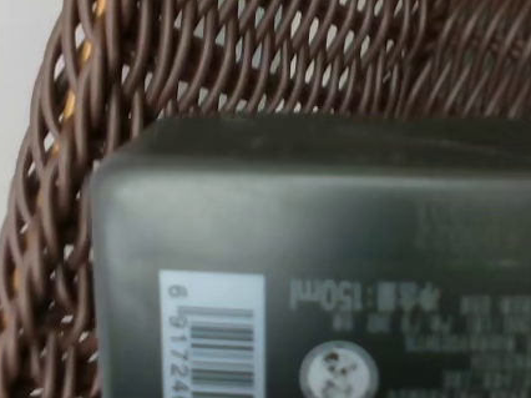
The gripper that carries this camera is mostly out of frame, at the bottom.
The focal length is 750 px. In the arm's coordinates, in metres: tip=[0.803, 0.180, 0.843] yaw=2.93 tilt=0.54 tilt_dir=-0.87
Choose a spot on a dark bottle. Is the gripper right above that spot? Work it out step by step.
Dark bottle: pixel (380, 325)
Where the gripper would land: (369, 388)
Offset right in the picture ≈ 0.019 m
Offset up in the picture ≈ 0.021 m
Picture right, in the arm's axes = (cos(yaw), sin(yaw)) = (cos(2.93), sin(2.93)) = (-0.978, 0.210)
Picture up, in the arm's axes = (-sin(yaw), cos(yaw)) = (-0.210, -0.978)
Move = offset right × picture right + offset up × picture up = 0.019 × (-0.978, 0.210) + 0.021 × (-0.210, -0.978) = (-0.023, -0.017) m
Target = tip + move = (0.803, 0.180) + (-0.023, -0.017) = (0.780, 0.163) m
Length of the move = √((-0.023)² + (-0.017)²) = 0.029 m
Lined up (within 0.02 m)? 0.029 ≥ 0.02, so no
